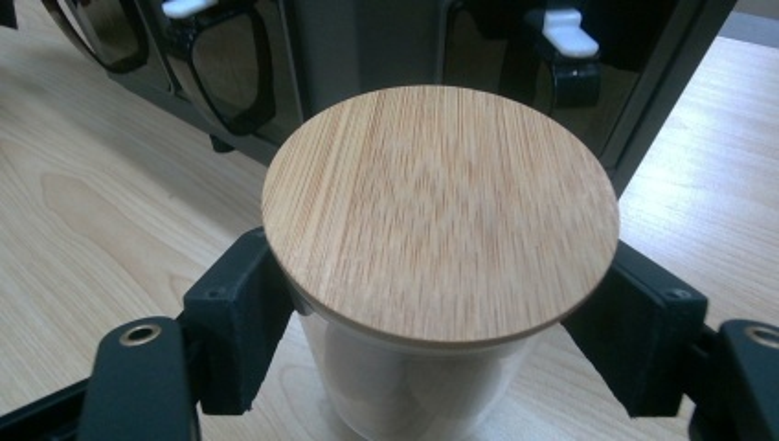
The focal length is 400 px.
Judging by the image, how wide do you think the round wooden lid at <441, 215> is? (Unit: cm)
7 centimeters

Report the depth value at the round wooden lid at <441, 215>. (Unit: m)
0.07 meters

